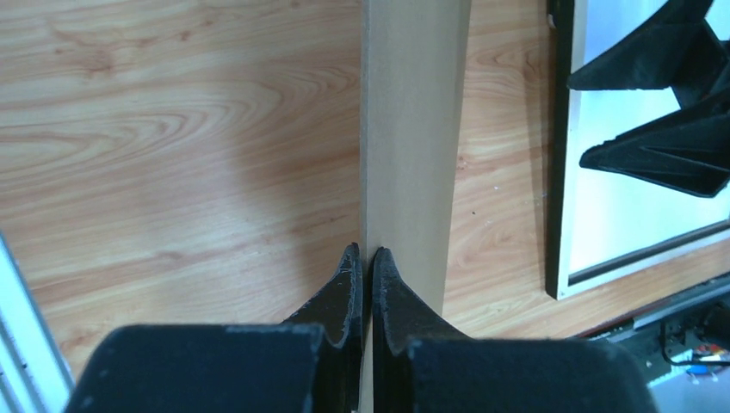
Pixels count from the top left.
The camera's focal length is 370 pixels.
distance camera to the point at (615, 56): 11.5 inches
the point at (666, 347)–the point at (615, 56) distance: 19.8 inches
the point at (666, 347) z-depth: 22.3 inches
